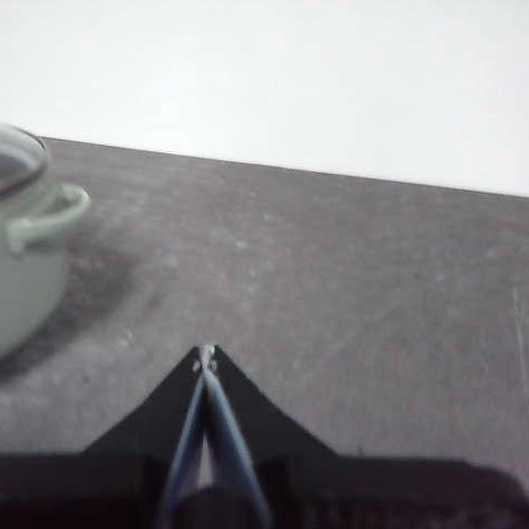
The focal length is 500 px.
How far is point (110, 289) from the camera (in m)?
0.471
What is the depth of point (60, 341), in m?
0.405
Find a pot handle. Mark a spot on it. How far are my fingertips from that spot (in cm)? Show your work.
Where the fingertips would meet: at (205, 358), depth ≈ 13.4 cm
Pot handle: at (24, 230), depth ≈ 32.2 cm
Forward = object depth − fingertip depth = 32.2 − 13.4 = 18.8 cm
Right of the fingertips ≈ -11.7 cm
Down from the fingertips ≈ -4.7 cm
Distance = √(forward² + right² + down²) = √(18.8² + (-11.7)² + (-4.7)²) = 22.6 cm
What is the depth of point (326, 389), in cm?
36.8
